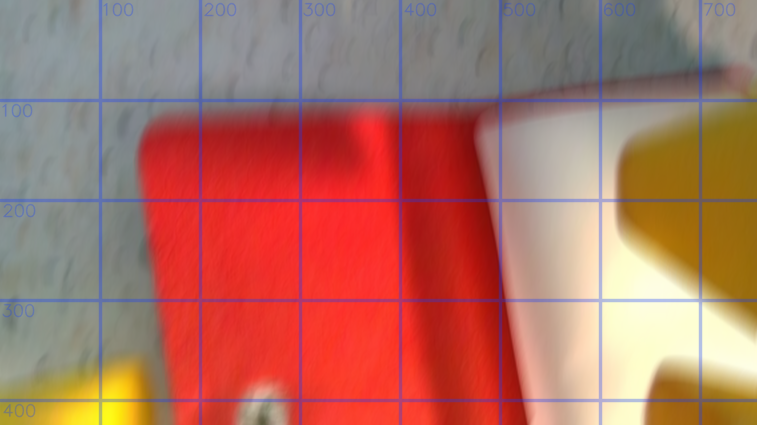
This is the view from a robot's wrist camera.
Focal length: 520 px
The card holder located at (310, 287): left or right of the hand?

left

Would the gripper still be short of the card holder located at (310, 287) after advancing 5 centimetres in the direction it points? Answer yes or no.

no

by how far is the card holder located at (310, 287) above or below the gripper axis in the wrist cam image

up by 0.8 centimetres

